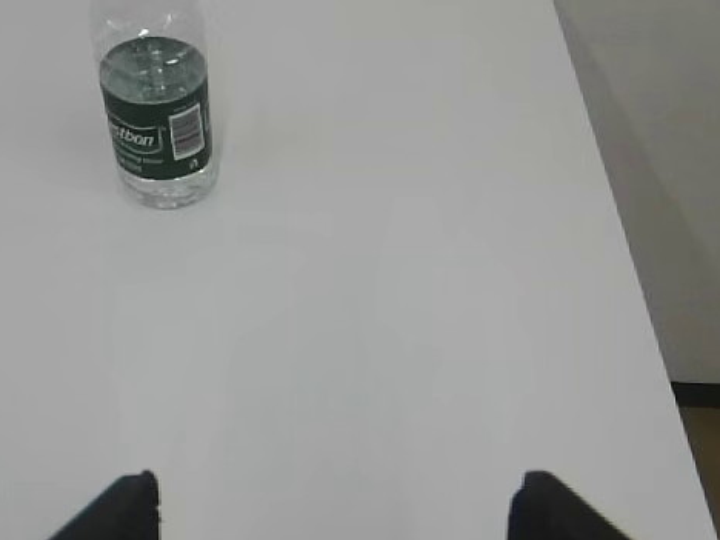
Is the bottle at (156, 110) within 4 centimetres of the gripper's line of approach? Yes or no?
Answer: no
Would the bottle at (156, 110) remain out ahead of the end effector after it moves 76 centimetres forward? Yes or no?
Answer: no
